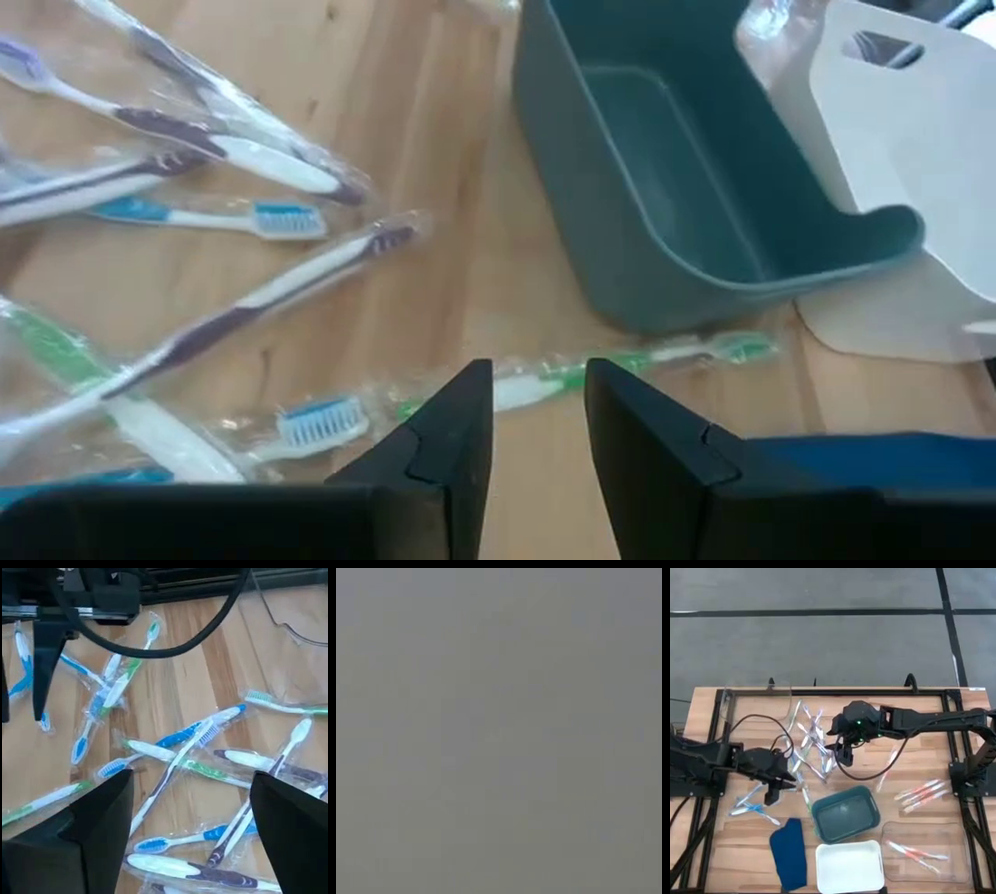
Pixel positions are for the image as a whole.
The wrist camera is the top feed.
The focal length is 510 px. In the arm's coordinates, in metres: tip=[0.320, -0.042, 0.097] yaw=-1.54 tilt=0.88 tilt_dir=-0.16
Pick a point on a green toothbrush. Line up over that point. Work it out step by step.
Green toothbrush: at (684, 353)
Going straight down, the gripper lands at: (466, 461)
Error right in the image: about 0.104 m
Error up in the image: about 0.053 m
Image right, in the arm's axes = (cos(yaw), sin(yaw)) = (cos(-1.54), sin(-1.54)) = (0.031, -1.000)
Image up, in the arm's axes = (-sin(yaw), cos(yaw)) = (1.000, 0.031)
Move = error right * image right + error up * image up = 0.104 * (0.031, -1.000) + 0.053 * (1.000, 0.031) = (0.056, -0.102) m
Target = tip + move = (0.320, -0.042) + (0.056, -0.102) = (0.376, -0.144) m
Distance to move = sqrt(0.056^2 + (-0.102)^2) = 0.116 m
Lined up before moving (within 0.02 m)? 0.116 >= 0.02, so no
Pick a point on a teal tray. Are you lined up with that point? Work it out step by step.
Teal tray: at (684, 171)
Going straight down, the gripper lands at: (466, 461)
Error right in the image: about 0.127 m
Error up in the image: about 0.173 m
Image right, in the arm's axes = (cos(yaw), sin(yaw)) = (cos(-1.54), sin(-1.54)) = (0.031, -1.000)
Image up, in the arm's axes = (-sin(yaw), cos(yaw)) = (1.000, 0.031)
Move = error right * image right + error up * image up = 0.127 * (0.031, -1.000) + 0.173 * (1.000, 0.031) = (0.177, -0.122) m
Target = tip + move = (0.320, -0.042) + (0.177, -0.122) = (0.497, -0.164) m
Distance to move = sqrt(0.177^2 + (-0.122)^2) = 0.215 m
Lined up (within 0.02 m)? 0.215 >= 0.02, so no
